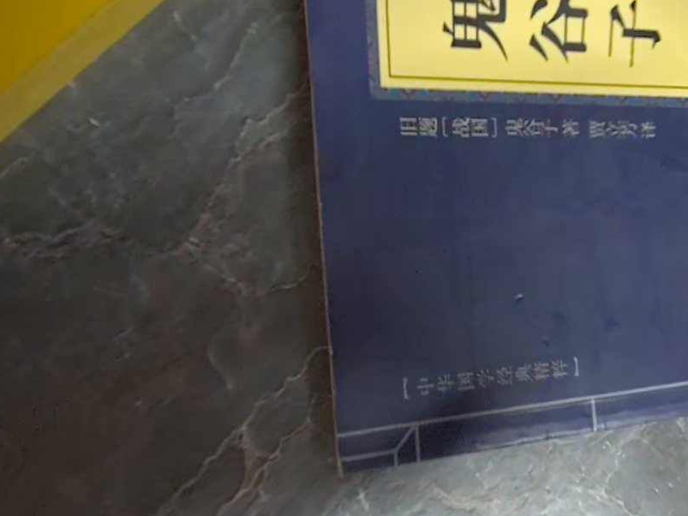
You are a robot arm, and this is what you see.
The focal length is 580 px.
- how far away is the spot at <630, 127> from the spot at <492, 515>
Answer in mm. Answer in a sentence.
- From the spot at <492, 515> to the spot at <630, 127> it is 107 millimeters.
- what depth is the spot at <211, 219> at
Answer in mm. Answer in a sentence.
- By my estimate, the spot at <211, 219> is 155 millimeters from the camera.
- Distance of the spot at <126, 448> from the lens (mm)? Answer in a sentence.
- From the viewpoint of this photo, the spot at <126, 448> is 148 millimeters away.
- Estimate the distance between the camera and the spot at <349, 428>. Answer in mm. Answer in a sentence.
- The camera depth at the spot at <349, 428> is 142 millimeters.
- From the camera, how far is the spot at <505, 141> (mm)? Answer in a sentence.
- The photo places the spot at <505, 141> at a depth of 147 millimeters.
